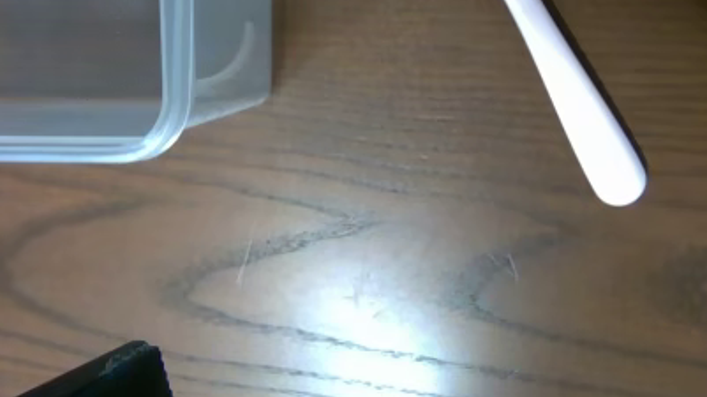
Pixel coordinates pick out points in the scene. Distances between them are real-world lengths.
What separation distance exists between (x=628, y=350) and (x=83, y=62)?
0.280 m

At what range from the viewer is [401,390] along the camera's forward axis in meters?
0.277

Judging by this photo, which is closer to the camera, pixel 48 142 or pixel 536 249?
pixel 48 142

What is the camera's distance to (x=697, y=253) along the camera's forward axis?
0.230 m

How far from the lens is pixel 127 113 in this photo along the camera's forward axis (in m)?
0.277

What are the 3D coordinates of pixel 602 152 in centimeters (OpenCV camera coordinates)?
(10.3, -1.9, 22.6)

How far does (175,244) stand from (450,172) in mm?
137

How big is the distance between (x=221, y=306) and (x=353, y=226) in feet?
0.258

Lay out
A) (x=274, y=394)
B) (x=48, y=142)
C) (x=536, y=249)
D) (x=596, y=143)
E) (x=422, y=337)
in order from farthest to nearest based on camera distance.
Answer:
(x=274, y=394)
(x=422, y=337)
(x=536, y=249)
(x=596, y=143)
(x=48, y=142)

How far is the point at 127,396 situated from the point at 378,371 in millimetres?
200

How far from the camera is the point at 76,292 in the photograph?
0.307 m

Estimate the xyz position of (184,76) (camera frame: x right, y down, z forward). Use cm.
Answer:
(-4.5, -3.3, 16.1)

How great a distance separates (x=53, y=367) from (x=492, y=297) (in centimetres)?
23.0

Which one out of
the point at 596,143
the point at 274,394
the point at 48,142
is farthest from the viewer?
the point at 274,394

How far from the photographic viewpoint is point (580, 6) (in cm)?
22.1

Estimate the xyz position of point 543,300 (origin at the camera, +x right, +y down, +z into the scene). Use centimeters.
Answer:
(8.7, 4.6, 25.1)

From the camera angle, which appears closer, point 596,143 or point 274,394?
point 596,143

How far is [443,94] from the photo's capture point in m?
0.242

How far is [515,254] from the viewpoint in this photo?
9.84 inches

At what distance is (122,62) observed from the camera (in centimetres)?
27.2

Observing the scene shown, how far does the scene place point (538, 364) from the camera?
258 mm

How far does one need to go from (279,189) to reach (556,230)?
0.126m

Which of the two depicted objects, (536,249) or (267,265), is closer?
(536,249)
